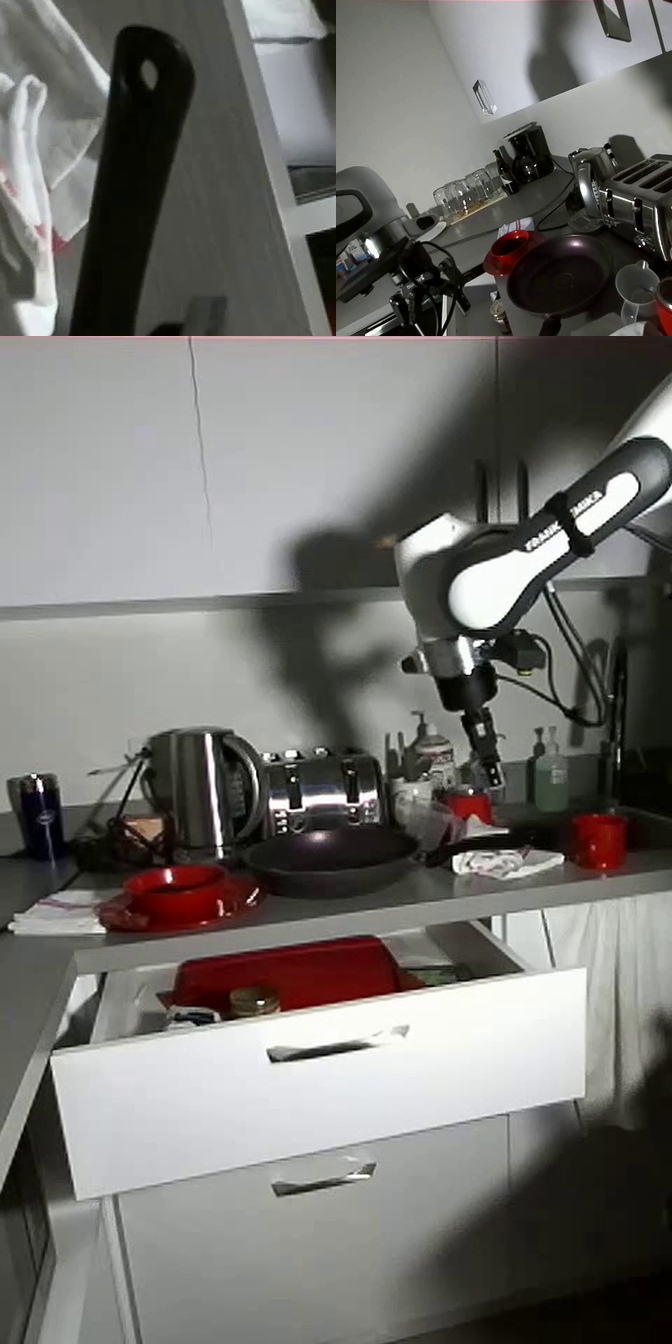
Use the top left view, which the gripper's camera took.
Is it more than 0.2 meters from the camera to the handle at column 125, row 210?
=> Yes.
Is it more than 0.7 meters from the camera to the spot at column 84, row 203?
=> No.
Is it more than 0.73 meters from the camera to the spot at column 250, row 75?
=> No.
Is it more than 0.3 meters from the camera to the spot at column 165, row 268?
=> Yes.
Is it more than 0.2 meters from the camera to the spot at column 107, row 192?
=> Yes.
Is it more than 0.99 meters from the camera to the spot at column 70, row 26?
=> No.
